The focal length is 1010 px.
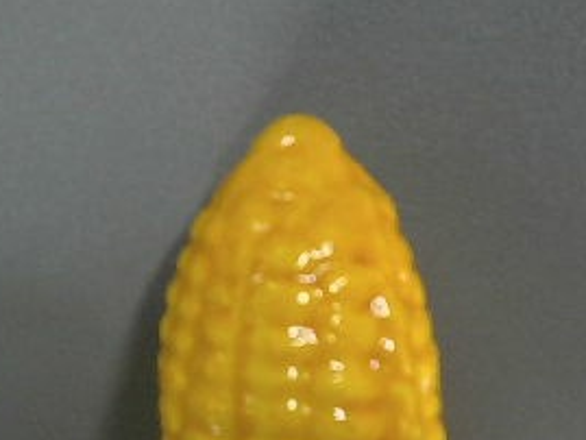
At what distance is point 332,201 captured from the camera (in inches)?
5.03

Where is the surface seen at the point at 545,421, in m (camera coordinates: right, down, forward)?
(0.040, 0.032, 0.162)

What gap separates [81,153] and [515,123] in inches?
2.57

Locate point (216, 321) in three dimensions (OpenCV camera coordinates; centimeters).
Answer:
(-1.0, 1.3, 12.5)

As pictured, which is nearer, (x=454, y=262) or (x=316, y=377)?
(x=316, y=377)

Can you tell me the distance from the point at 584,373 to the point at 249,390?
6.4 centimetres

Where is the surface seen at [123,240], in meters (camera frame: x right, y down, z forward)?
(-0.026, 0.003, 0.154)

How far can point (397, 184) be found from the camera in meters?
0.15

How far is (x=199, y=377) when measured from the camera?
4.91 inches

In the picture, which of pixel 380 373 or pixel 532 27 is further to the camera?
pixel 532 27

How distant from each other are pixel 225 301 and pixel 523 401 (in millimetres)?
61

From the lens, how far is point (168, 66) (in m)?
0.15

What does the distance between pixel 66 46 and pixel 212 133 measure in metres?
0.03

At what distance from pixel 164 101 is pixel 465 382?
64 millimetres

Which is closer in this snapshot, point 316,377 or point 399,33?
point 316,377

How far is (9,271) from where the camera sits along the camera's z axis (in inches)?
6.05

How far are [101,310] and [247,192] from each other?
0.131 ft

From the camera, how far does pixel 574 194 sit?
0.512ft

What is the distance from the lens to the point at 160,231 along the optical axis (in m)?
0.15

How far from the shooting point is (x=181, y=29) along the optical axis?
0.488 ft

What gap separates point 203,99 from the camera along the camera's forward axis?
0.494 ft
